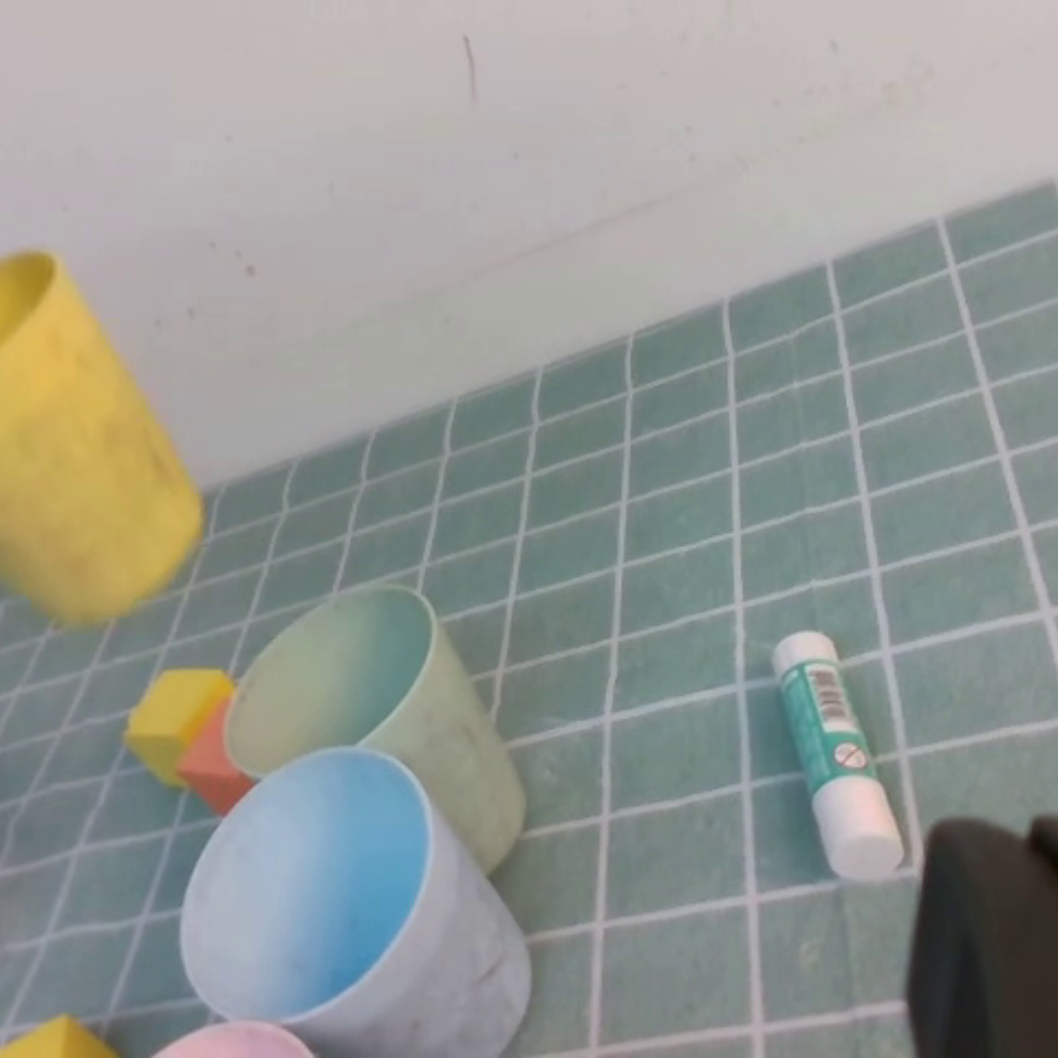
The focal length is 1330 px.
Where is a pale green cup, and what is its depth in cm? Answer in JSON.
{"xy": [364, 671], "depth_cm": 45.9}
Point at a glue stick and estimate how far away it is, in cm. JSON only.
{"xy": [854, 816], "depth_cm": 36.9}
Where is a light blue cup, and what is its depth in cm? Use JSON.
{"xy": [344, 924], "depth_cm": 39.9}
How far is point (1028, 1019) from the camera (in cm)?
8.2
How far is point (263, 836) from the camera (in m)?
0.385
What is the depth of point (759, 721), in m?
0.436
